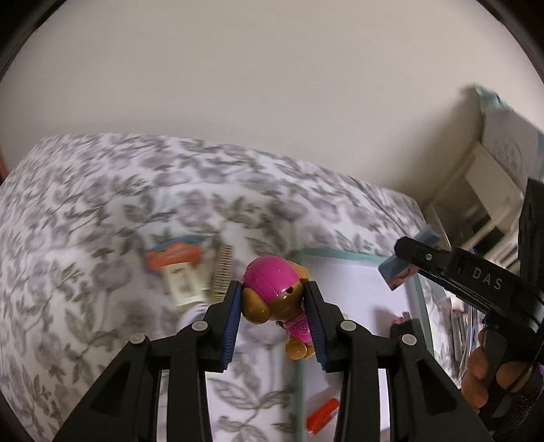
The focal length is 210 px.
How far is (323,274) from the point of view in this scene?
289mm

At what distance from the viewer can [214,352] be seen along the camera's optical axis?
67 millimetres

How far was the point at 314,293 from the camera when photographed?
0.100 m

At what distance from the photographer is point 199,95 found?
346 mm

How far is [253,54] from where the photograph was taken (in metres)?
0.287

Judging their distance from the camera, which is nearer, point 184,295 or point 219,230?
point 184,295

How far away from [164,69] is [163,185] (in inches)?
10.52

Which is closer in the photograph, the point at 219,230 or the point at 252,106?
the point at 219,230

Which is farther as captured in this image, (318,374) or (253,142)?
(253,142)

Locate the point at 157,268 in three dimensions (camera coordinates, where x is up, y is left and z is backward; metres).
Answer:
(-0.041, 0.134, -0.219)

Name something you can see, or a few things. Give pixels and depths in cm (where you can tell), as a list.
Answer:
- orange case [173, 253]: 23.5 cm
- cream block [184, 282]: 21.3 cm
- floral bedspread [85, 211]
- pink cap [274, 295]: 10.7 cm

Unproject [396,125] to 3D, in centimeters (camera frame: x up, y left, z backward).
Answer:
(25.2, -29.2, -37.4)

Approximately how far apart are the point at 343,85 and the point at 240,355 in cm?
48.8

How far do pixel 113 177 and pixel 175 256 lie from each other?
9.27 inches

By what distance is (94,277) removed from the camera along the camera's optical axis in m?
0.200

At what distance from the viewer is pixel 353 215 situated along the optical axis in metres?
0.384

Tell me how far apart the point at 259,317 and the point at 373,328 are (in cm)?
23.3

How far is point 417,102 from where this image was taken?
0.321 meters
